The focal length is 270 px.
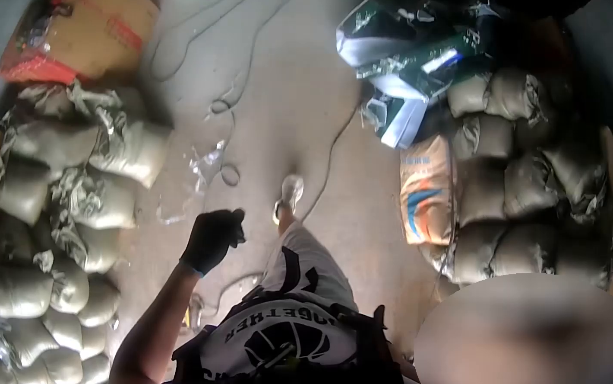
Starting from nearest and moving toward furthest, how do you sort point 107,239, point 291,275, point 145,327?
point 145,327 < point 291,275 < point 107,239

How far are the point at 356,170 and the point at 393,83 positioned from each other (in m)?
0.543

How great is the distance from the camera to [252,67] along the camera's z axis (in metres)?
1.442

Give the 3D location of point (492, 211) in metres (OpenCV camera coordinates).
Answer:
(0.949, 0.099, 1.096)

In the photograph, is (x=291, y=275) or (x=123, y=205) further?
(x=123, y=205)

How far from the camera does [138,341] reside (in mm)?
330

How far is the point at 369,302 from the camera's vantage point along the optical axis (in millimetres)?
1414

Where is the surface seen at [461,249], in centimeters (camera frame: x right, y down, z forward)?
(81.8, 29.4, 119.4)

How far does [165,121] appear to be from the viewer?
1.373 meters

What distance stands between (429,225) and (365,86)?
2.772 ft

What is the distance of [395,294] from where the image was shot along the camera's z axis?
1441 mm

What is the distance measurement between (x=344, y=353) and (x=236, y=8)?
1.921 metres

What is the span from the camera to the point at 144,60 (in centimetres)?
130.2

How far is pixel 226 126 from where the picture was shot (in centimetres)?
141.0

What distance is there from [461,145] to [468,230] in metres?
0.452

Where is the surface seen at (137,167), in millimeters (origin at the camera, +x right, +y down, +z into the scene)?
(-900, -132, 1210)

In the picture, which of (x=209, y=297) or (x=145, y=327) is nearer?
(x=145, y=327)

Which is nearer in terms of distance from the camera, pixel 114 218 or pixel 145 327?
pixel 145 327

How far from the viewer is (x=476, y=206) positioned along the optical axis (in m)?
1.188

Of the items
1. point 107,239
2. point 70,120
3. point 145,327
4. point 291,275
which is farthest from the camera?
point 107,239

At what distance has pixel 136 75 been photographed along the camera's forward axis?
1.288 meters

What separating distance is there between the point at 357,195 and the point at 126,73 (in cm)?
154.6

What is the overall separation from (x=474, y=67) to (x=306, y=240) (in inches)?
51.03
